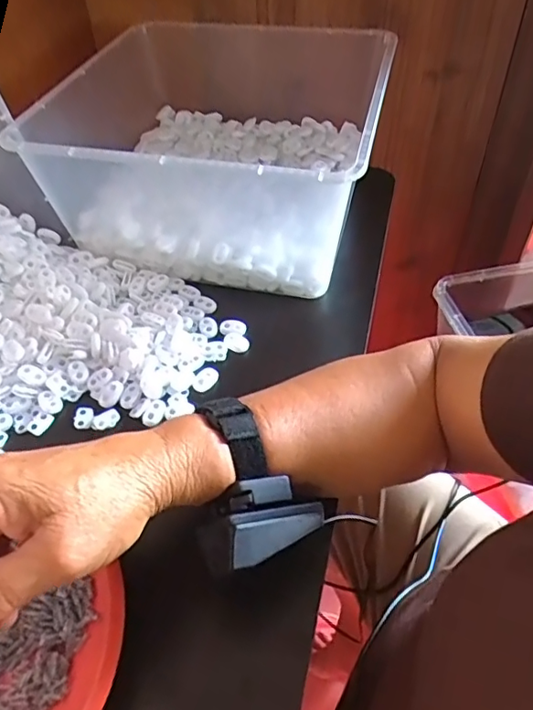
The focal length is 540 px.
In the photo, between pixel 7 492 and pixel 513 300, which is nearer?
pixel 7 492

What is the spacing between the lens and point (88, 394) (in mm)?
431

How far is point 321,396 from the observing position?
0.337m

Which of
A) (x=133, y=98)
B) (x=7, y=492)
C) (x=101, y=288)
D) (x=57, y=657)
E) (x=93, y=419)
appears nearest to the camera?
(x=7, y=492)

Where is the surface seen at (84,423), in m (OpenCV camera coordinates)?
(-0.139, 0.052, 0.414)

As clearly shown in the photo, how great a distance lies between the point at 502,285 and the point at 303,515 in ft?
1.836

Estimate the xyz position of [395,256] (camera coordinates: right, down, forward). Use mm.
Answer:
(228, -175, 947)

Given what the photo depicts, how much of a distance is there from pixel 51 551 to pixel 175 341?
0.784 ft

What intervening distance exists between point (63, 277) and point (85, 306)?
3.9 centimetres

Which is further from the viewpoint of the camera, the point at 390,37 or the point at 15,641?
the point at 390,37

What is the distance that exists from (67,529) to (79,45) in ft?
2.642

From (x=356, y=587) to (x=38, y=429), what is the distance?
348 millimetres

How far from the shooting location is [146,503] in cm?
27.1

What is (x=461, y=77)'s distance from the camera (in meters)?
0.653

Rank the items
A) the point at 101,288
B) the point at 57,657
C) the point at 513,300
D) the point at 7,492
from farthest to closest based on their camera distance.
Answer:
1. the point at 513,300
2. the point at 101,288
3. the point at 57,657
4. the point at 7,492

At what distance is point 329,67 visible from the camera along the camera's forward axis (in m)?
0.596

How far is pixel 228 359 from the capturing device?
1.497ft

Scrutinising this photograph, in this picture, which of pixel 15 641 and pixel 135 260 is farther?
pixel 135 260

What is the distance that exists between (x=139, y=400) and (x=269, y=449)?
15.2 centimetres

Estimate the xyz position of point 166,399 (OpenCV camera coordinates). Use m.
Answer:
(-0.078, 0.035, 0.426)

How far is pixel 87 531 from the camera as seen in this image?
0.244 meters

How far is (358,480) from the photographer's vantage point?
0.348m

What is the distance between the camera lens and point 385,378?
35.0cm
